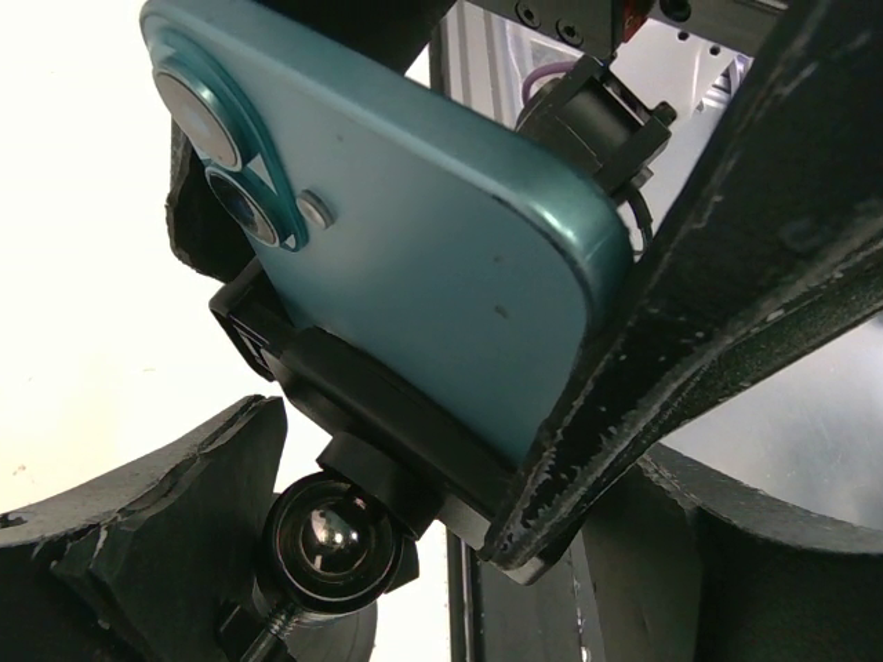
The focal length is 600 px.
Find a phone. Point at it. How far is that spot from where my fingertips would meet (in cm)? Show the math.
Where the fingertips would meet: pixel (423, 411), depth ≈ 14.9 cm
Phone: pixel (443, 248), depth ≈ 6.8 cm
Ahead = object depth - fingertip depth = 6.8 - 14.9 = -8.1 cm
Right of the fingertips ≈ 0.3 cm
Down from the fingertips ≈ -2.8 cm
Total distance = √(ahead² + right² + down²) = √((-8.1)² + 0.3² + (-2.8)²) = 8.6 cm
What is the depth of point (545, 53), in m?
0.591
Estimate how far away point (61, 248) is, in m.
0.326
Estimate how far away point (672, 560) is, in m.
0.083
